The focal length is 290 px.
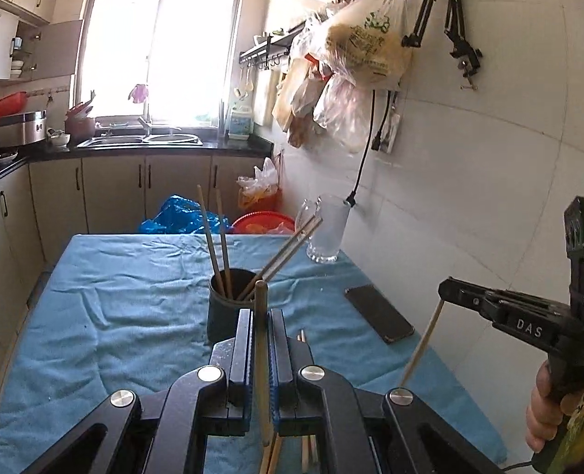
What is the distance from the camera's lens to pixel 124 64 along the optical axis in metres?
1.496

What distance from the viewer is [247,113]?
1.815 metres

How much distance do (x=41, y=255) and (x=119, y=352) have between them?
1.592m

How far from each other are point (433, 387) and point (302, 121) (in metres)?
1.069

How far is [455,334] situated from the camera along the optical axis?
0.564 meters

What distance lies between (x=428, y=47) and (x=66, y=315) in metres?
0.996

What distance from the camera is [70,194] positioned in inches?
47.80

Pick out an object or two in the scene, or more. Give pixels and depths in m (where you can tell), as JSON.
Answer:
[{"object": "dark round holder", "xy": [228, 313], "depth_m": 0.361}, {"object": "blue cloth", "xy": [116, 306], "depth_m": 0.407}, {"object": "glass jug", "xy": [328, 234]}, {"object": "black phone", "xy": [379, 313], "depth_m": 0.542}]

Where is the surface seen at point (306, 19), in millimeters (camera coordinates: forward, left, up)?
(866, -83, 843)

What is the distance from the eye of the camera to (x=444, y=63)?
53.6 cm

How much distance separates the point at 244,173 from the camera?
5.226ft

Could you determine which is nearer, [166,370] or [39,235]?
[166,370]

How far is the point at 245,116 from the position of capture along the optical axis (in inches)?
71.59

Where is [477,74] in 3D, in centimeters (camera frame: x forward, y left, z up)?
(46.1, -43.1, 36.5)

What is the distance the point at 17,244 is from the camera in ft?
3.079

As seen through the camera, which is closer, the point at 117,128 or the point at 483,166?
the point at 483,166

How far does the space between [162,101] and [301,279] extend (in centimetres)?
181.7

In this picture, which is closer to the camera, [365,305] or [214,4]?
[365,305]
